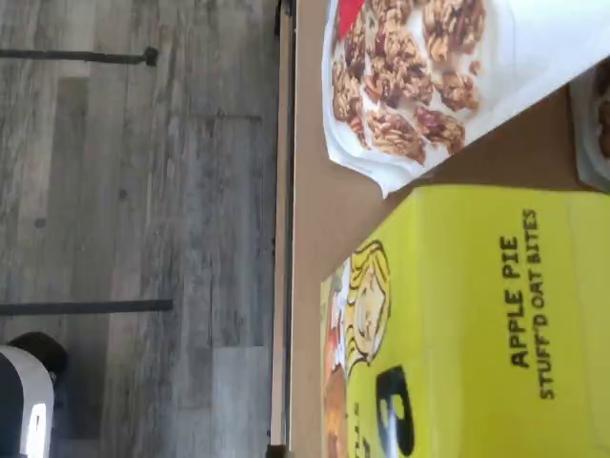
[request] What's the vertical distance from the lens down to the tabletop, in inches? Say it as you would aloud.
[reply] Eleven inches
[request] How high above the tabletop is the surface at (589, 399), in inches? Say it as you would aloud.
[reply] Six inches
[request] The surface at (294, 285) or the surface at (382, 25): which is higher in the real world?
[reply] The surface at (382, 25)
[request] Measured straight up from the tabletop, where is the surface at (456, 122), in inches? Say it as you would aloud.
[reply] Three inches
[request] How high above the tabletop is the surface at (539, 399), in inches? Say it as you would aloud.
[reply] Six inches
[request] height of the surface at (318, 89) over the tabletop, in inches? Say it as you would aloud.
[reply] Zero inches
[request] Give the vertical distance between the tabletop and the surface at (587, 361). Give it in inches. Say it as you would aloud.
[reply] Six inches
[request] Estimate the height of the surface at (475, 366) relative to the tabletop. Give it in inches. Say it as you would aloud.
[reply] Six inches
